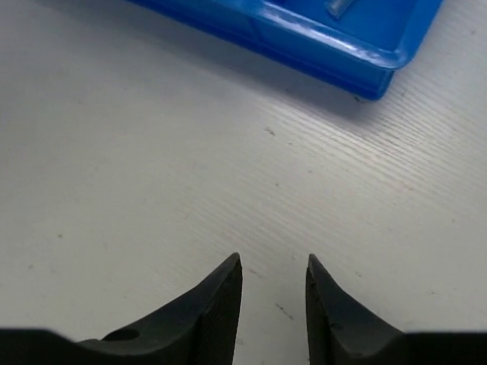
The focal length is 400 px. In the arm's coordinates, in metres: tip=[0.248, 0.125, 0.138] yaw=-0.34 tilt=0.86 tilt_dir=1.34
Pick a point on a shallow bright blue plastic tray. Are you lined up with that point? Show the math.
Shallow bright blue plastic tray: pixel (279, 19)
Going straight down, the gripper lands at: (303, 237)
Error right in the picture ≈ -0.005 m
Error up in the picture ≈ 0.109 m
Picture right, in the arm's axes = (cos(yaw), sin(yaw)) = (cos(-0.34), sin(-0.34)) = (0.943, -0.333)
Picture up, in the arm's axes = (-sin(yaw), cos(yaw)) = (0.333, 0.943)
Move = error right × picture right + error up × picture up = -0.005 × (0.943, -0.333) + 0.109 × (0.333, 0.943) = (0.032, 0.104) m
Target = tip + move = (0.248, 0.125) + (0.032, 0.104) = (0.280, 0.229) m
Distance to move = √(0.032² + 0.104²) = 0.109 m
Lined up (within 0.02 m)? 0.109 ≥ 0.02, so no
